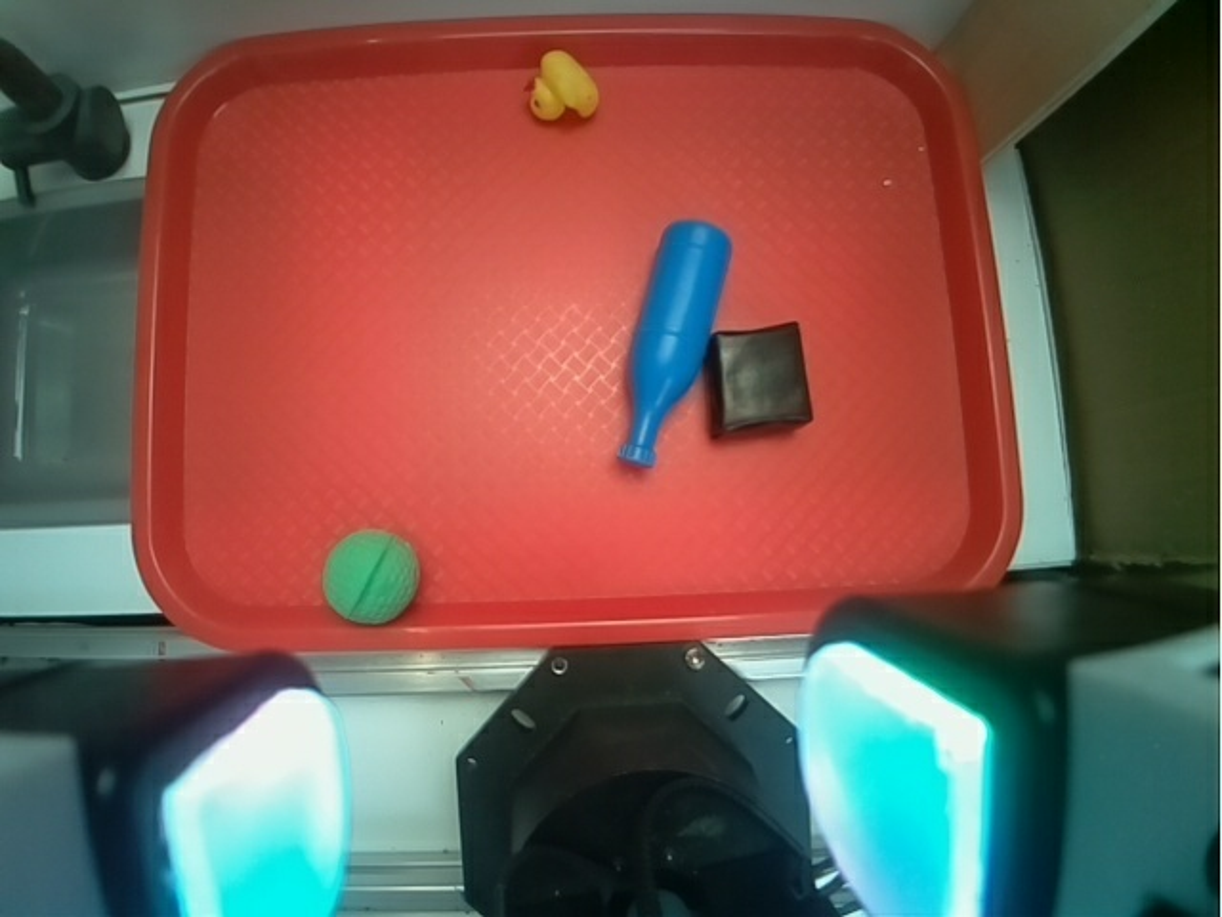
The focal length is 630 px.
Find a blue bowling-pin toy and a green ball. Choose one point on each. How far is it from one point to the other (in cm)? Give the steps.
Blue bowling-pin toy: at (671, 333), depth ≈ 27.7 cm
Green ball: at (371, 575), depth ≈ 24.8 cm
Gap in the image plane ≈ 15.9 cm
Depth gap = 27.7 - 24.8 = 2.9 cm
Straight-line distance = sqrt(gap in the image plane^2 + depth gap^2) = sqrt(15.9^2 + 2.9^2) = 16.2 cm
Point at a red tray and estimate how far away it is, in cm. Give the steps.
Location: (382, 287)
Opposite edges: (138, 341), (999, 322)
Apparent span = sqrt((999 - 138)^2 + (341 - 322)^2) = 861 px
Physical span ≈ 40.5 cm
Distance = focal length * physical span / apparent span = 630 * 40.5 / 861 = 29.6 cm
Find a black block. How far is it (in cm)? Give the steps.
Location: (760, 381)
Opposite edges: (710, 385), (807, 372)
Apparent span = sqrt((807 - 710)^2 + (385 - 372)^2) = 98 px
Physical span ≈ 4.4 cm
Distance = focal length * physical span / apparent span = 630 * 4.4 / 98 = 28.3 cm
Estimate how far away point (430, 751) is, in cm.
28.3
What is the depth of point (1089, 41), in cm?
22.8
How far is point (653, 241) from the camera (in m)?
0.30
